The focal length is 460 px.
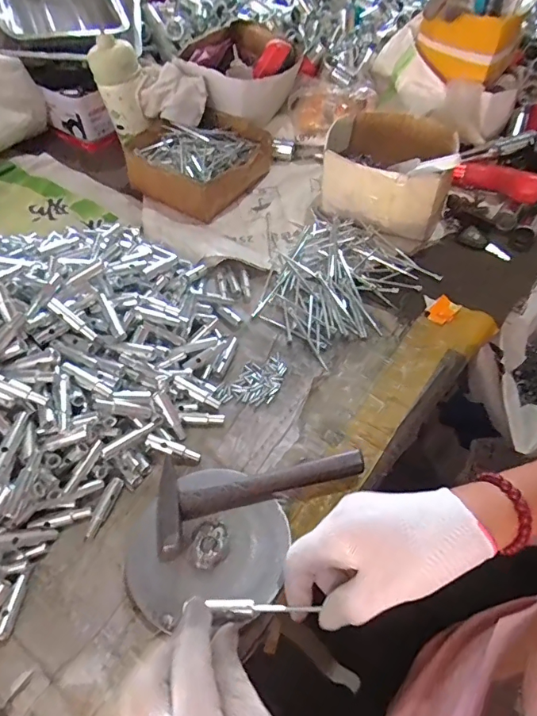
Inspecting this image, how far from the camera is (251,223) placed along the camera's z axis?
639 mm

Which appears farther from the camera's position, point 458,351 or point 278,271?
point 278,271

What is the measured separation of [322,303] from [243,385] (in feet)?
0.472

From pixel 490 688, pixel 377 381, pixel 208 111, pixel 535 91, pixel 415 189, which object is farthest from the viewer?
pixel 535 91

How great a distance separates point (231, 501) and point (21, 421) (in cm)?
18.2

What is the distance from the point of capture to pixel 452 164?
0.533 metres

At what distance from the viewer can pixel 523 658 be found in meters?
0.292

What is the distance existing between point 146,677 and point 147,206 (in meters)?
0.542

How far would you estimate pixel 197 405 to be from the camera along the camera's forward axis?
450mm

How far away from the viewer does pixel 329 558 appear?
31.3cm

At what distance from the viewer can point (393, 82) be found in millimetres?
724

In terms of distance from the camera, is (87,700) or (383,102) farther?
(383,102)

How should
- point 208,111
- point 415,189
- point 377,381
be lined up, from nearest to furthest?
point 377,381, point 415,189, point 208,111

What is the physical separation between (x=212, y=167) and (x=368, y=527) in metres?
0.535

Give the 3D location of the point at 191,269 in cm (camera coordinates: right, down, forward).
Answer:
(-9.2, -10.6, 55.5)

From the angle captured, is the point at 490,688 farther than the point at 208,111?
No

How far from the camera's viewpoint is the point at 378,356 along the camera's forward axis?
1.611ft

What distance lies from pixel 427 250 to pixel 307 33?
429mm

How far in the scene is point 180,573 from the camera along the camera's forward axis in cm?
35.1

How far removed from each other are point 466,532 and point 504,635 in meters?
0.116

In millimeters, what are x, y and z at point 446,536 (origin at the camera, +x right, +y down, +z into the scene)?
(117, 117, 297)

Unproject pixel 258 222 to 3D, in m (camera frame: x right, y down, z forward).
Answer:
(-0.014, -0.188, 0.642)

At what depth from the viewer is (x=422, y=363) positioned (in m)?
0.484
